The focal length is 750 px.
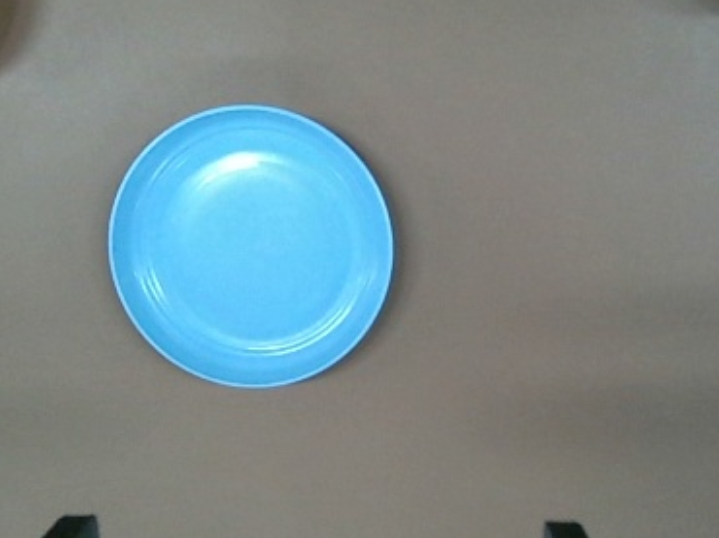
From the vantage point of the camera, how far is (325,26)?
51.9 centimetres

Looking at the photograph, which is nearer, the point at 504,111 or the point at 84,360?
the point at 504,111

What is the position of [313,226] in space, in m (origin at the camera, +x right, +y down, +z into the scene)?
(-0.032, -0.030, 0.534)

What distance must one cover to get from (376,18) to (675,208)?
0.249 meters

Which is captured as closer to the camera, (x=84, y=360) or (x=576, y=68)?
(x=576, y=68)

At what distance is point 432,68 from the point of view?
0.519 metres

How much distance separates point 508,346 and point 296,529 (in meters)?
0.214

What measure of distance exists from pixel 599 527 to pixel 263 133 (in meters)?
0.384

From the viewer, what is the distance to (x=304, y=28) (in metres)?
0.520

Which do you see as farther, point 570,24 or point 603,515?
point 603,515

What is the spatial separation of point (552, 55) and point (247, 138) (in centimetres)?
21.8

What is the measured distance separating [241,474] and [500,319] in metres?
0.227

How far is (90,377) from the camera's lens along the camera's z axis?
567mm

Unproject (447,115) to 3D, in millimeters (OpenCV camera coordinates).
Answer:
(62, -107, 524)

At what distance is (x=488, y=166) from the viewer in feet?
1.730

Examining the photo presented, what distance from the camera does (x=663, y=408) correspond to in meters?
0.547

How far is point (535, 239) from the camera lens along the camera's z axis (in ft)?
1.749

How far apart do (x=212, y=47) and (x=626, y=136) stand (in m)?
0.295

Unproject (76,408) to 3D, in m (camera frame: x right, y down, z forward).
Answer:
(-0.213, 0.105, 0.571)

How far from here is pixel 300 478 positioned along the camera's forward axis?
57.0 cm

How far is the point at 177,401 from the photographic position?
22.28 inches
